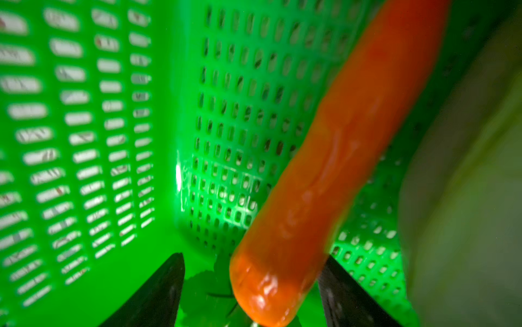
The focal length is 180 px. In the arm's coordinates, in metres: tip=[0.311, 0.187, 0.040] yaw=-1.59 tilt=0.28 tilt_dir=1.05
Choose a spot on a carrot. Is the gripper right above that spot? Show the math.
Carrot: pixel (280, 256)
Where the gripper would land: (249, 264)
Error right in the picture ≈ 0.017 m
Error up in the picture ≈ 0.022 m
Picture right, in the arm's axes = (cos(yaw), sin(yaw)) = (cos(-1.59), sin(-1.59)) = (-0.019, -1.000)
Picture up, in the arm's axes = (-sin(yaw), cos(yaw)) = (1.000, -0.019)
Move = error right × picture right + error up × picture up = 0.017 × (-0.019, -1.000) + 0.022 × (1.000, -0.019) = (0.022, -0.017) m
Target = tip + move = (0.311, 0.187) + (0.022, -0.017) = (0.333, 0.170) m
Length of the move = √(0.022² + (-0.017)²) = 0.028 m
Lined up (within 0.02 m)? 0.028 ≥ 0.02, so no
